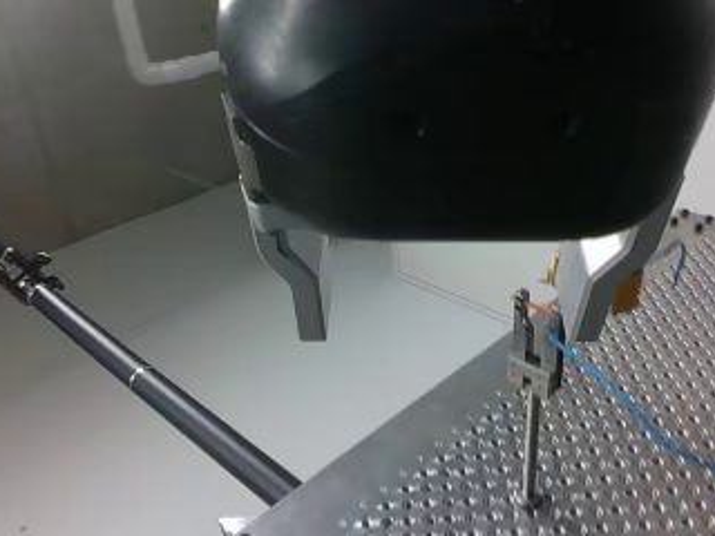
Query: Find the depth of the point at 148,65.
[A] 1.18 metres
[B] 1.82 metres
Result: B
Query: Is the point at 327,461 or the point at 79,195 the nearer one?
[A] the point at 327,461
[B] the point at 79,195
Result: A
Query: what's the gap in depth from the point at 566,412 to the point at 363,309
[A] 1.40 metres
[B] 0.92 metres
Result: A
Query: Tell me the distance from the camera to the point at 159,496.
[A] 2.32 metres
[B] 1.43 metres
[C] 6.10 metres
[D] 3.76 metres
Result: B
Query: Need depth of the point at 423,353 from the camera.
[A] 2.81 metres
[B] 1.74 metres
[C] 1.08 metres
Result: B
